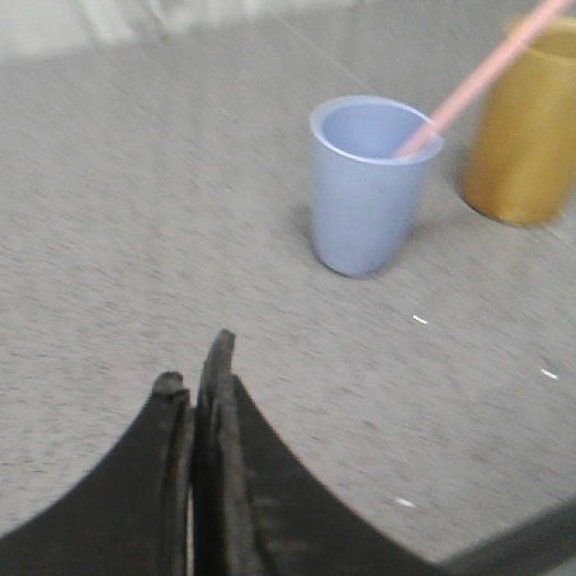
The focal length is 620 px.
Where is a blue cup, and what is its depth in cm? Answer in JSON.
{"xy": [366, 189], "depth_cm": 38.5}
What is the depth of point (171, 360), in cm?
39.7
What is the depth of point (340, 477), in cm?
33.6
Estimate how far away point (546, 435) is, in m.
0.355
